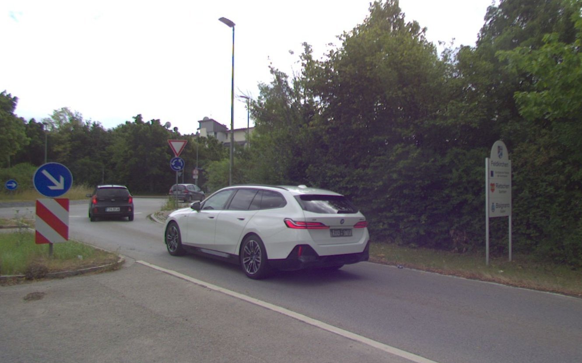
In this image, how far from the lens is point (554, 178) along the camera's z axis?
9.03 metres

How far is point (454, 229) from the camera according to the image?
35.2ft

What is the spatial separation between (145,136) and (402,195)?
4636 centimetres

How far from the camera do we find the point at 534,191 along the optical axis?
367 inches

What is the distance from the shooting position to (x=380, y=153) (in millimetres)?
11747

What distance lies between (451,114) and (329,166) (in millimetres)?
4084

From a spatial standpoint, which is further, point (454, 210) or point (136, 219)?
point (136, 219)

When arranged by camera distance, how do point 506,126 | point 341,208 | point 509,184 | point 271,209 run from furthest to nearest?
point 506,126, point 509,184, point 271,209, point 341,208

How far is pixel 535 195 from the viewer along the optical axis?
30.7ft

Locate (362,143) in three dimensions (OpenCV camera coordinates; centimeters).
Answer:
(204, -106, 1224)

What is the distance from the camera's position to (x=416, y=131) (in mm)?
11728

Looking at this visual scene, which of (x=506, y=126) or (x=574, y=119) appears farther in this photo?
(x=506, y=126)

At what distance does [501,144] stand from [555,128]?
137 centimetres

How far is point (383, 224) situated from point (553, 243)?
4663 mm

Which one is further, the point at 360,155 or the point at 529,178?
the point at 360,155

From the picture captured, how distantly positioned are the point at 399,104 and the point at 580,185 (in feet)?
15.2

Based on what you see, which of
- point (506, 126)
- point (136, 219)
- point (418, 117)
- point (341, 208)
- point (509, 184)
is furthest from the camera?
point (136, 219)

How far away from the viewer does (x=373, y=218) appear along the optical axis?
6.65 metres

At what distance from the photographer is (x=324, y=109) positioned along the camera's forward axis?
45.1ft

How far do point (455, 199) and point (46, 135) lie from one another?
59356mm

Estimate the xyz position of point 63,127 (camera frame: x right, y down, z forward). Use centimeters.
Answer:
(-2827, -667, 5743)

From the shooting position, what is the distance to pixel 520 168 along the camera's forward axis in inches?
371

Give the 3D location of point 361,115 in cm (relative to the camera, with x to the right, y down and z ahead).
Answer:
(203, -183, 1226)
